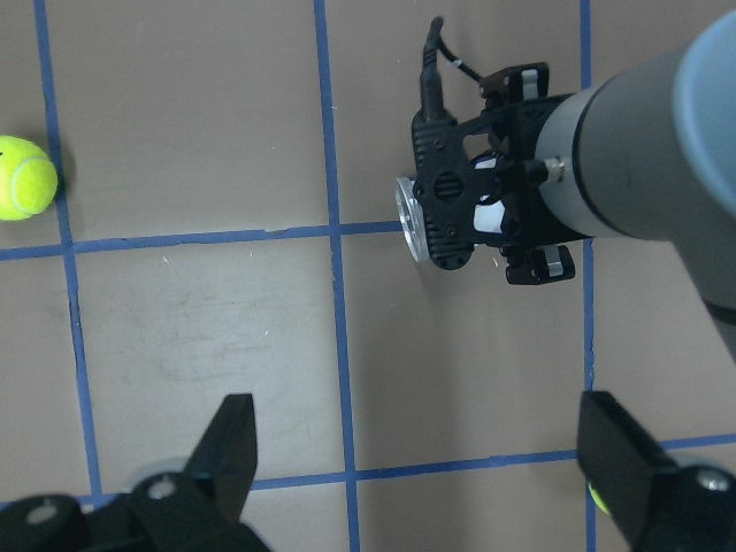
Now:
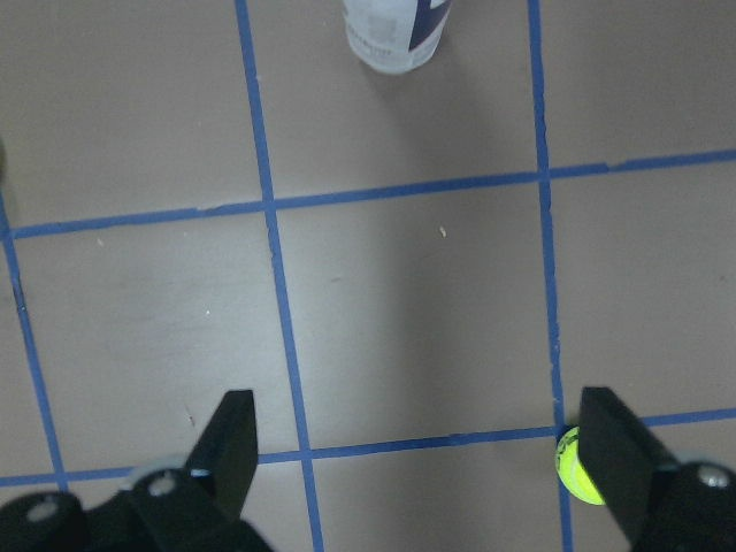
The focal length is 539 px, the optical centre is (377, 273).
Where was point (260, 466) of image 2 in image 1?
[304, 486]
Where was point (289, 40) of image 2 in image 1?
[364, 80]
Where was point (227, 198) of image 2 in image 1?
[294, 223]
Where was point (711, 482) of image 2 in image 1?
on the gripper
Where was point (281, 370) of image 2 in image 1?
[333, 391]
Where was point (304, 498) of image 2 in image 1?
[346, 519]
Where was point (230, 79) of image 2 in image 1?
[306, 112]
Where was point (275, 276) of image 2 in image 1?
[335, 300]
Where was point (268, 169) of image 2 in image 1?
[336, 198]
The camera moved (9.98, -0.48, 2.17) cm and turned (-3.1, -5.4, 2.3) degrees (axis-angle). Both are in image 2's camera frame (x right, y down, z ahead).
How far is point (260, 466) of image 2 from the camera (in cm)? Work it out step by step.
In image 1: (304, 486)
Lens distortion: small
Corrected for the turn = (304, 486) rotated by (3.1, 5.4, -2.3) degrees = (364, 453)
Parallax in x = 364 - 260 = 104 px
Pixels from centre = 364 - 377 = -13 px
Depth = (focal length · move right - pixels from centre · move ahead) / parallax = (539 · 9.98 - (-13) · 2.17) / 104 = (5379.22 - (-28.21)) / 104 = 5407.43 / 104 = 52.0 cm
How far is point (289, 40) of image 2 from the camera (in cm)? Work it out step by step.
In image 1: (364, 80)
Lens distortion: small
Corrected for the turn = (364, 80) rotated by (3.1, 5.4, -2.3) degrees = (407, 46)
Parallax in x = 407 - 289 = 118 px
Pixels from centre = 407 - 377 = 30 px
Depth = (focal length · move right - pixels from centre · move ahead) / parallax = (539 · 9.98 - 30 · 2.17) / 118 = (5379.22 - 65.1) / 118 = 5314.12 / 118 = 45.0 cm
